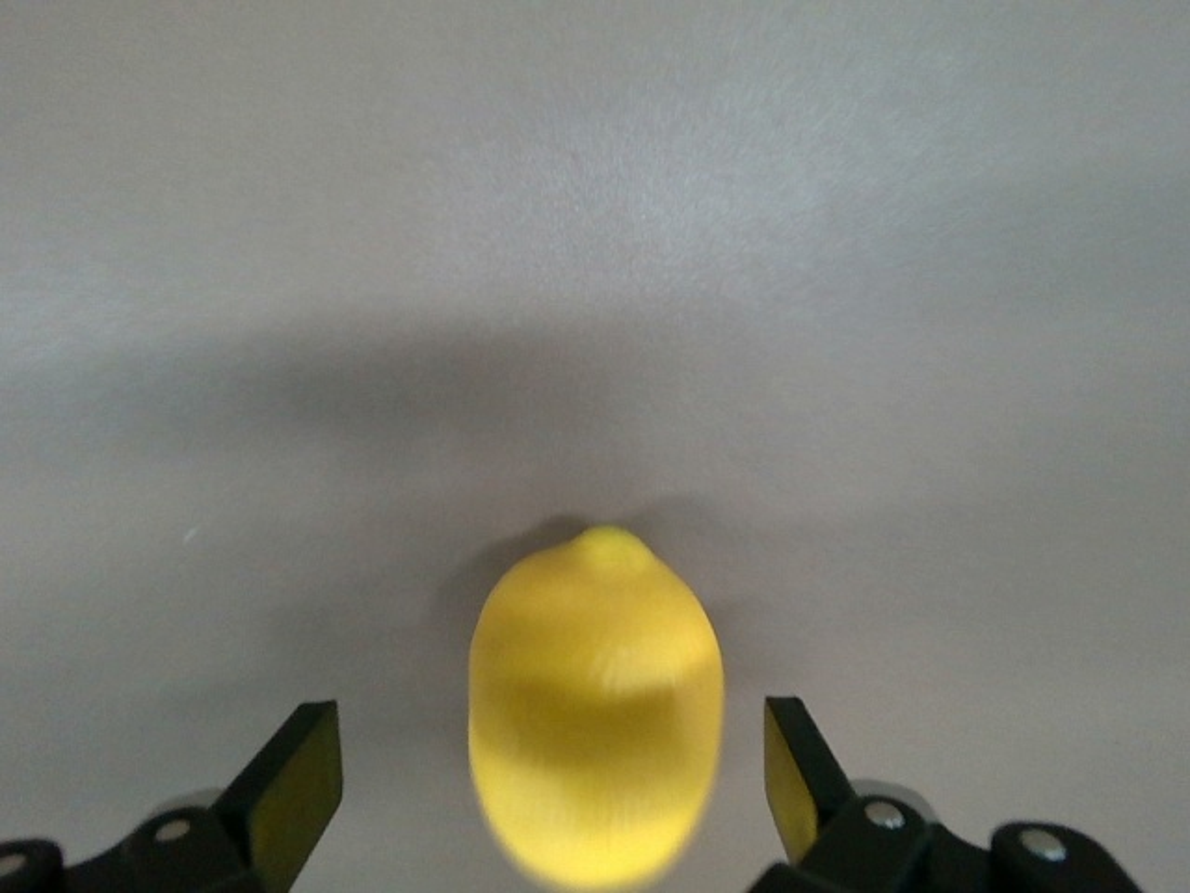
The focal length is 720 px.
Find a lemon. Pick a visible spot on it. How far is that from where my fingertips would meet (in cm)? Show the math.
Where the fingertips would meet: at (552, 711), depth ≈ 16.4 cm
Lemon: at (597, 665), depth ≈ 16.2 cm
Ahead = object depth - fingertip depth = 16.2 - 16.4 = -0.2 cm
Right of the fingertips ≈ 1.0 cm
Down from the fingertips ≈ -1.1 cm
Distance = √(ahead² + right² + down²) = √((-0.2)² + 1.0² + (-1.1)²) = 1.5 cm
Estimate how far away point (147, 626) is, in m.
0.21
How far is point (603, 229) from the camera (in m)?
0.19
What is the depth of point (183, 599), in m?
0.21
